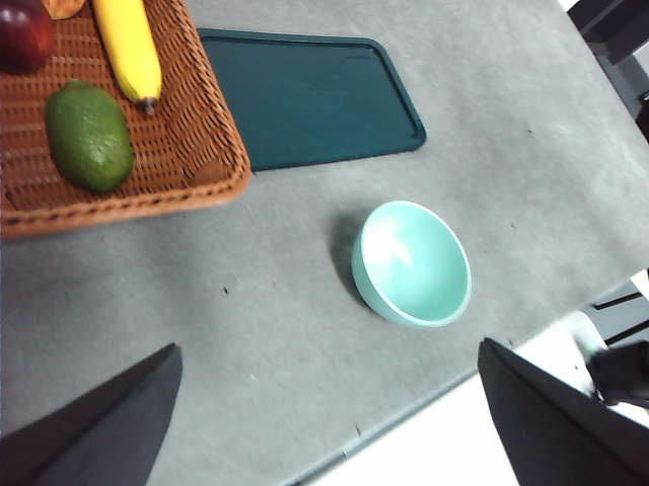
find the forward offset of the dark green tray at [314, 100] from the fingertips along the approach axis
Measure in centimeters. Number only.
42.7
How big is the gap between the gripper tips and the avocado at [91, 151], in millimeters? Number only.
270
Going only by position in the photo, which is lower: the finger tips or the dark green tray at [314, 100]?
the finger tips
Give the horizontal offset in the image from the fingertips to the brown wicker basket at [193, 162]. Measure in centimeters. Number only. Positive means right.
-11.8
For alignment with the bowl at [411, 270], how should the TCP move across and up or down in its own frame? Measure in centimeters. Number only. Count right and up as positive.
8.1, -12.2
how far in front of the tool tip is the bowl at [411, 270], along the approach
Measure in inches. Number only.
13.1
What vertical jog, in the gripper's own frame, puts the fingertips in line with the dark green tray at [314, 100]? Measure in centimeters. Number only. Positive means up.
4.1
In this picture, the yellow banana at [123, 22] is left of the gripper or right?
left
